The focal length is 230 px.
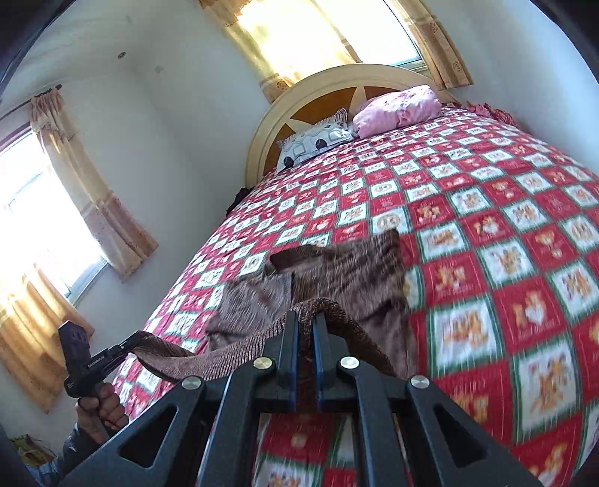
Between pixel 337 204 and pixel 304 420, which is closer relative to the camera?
pixel 304 420

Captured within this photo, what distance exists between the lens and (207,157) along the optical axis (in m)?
1.976

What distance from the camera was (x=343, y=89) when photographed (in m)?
1.308

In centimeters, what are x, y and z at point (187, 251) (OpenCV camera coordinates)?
(-98.9, -5.3, 183.1)

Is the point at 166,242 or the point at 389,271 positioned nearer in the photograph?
the point at 389,271

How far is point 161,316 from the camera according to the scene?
0.714 meters

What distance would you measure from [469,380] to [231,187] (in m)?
2.304

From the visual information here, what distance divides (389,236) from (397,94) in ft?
4.047

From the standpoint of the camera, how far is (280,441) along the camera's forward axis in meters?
0.208

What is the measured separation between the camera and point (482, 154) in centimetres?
45.4

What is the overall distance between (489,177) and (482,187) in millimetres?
53

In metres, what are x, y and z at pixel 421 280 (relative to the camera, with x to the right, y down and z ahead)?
(0.175, 0.034, 0.302)

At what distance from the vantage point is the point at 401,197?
51.2 cm

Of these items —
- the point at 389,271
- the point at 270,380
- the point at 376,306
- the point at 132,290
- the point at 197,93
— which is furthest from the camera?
the point at 197,93

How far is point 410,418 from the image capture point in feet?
0.173

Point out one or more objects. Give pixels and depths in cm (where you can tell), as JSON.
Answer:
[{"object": "sweater", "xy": [348, 274], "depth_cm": 38.8}, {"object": "hem band", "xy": [225, 356]}]

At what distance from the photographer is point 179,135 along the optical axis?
1.860 meters

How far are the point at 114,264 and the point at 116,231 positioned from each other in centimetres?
22.7
